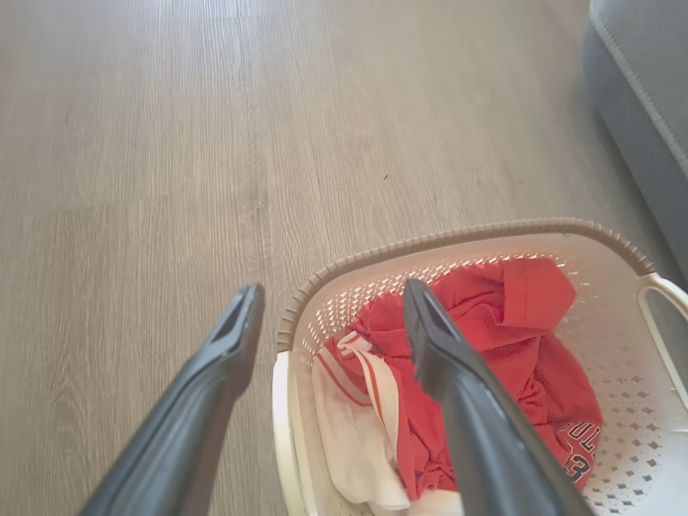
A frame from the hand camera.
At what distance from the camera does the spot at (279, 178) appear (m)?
0.469 m

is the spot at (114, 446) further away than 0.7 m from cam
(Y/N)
N

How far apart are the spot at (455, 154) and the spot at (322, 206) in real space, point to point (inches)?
8.2 in

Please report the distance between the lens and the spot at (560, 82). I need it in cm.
56.0 cm

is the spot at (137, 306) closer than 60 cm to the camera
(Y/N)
Y

